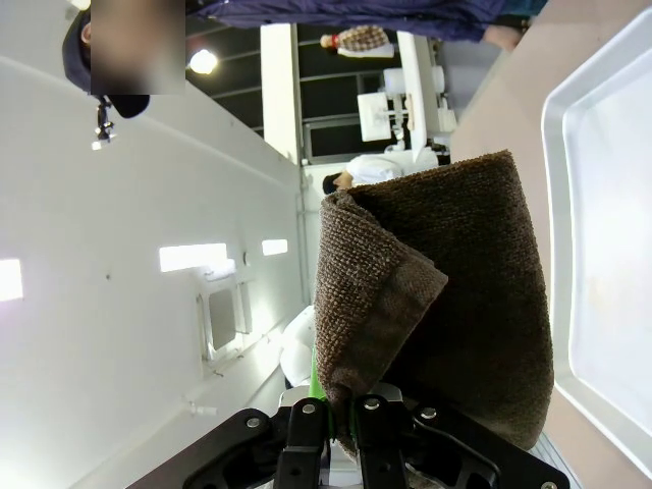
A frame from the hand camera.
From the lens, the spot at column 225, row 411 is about 3.090 m away.
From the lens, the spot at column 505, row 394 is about 0.117 m away.
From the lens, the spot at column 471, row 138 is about 0.856 m away.
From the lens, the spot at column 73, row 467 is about 1.365 m away.
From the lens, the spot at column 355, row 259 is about 0.107 m away.
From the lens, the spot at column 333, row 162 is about 5.685 m away.
